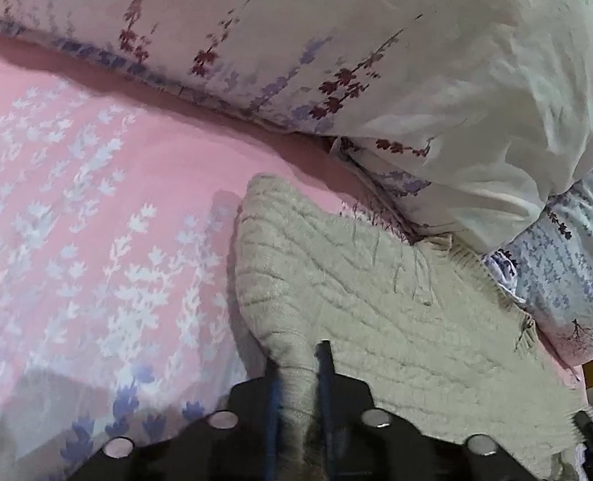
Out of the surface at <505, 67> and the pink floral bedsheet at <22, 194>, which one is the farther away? the surface at <505, 67>
